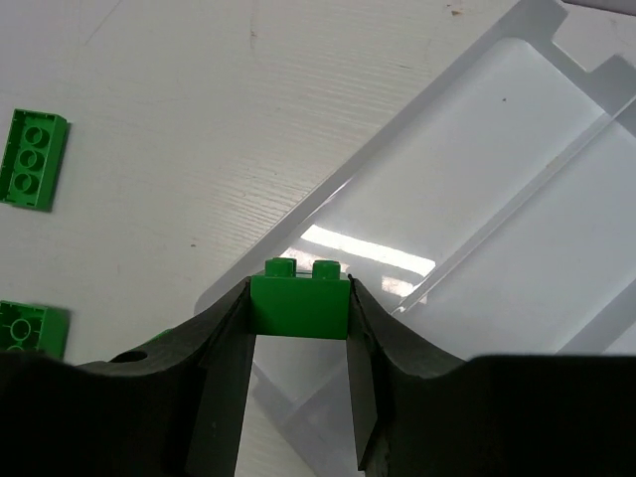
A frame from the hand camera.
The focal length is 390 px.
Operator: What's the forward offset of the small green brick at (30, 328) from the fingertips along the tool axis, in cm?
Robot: 2.5 centimetres
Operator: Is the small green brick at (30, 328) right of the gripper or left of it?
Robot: Left
